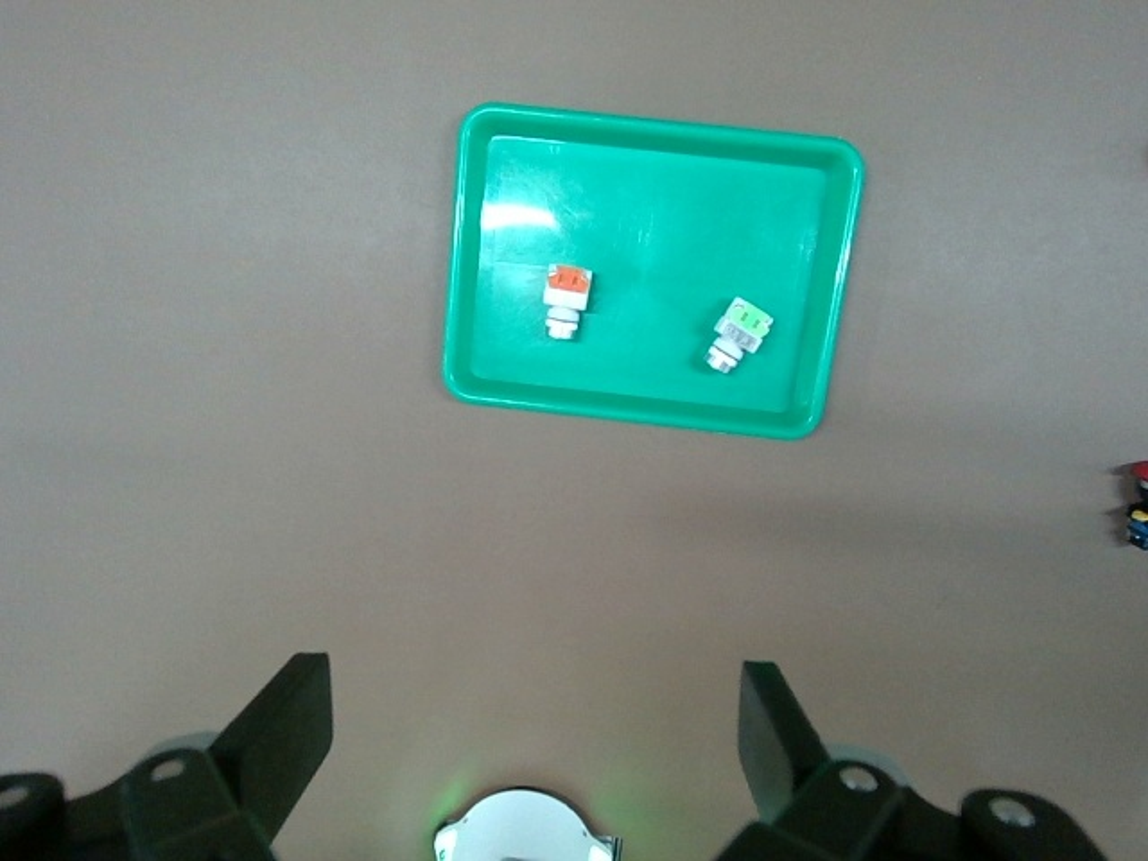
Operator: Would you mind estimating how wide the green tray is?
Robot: approximately 13.1 inches
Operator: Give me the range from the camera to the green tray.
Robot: approximately 23.8 inches
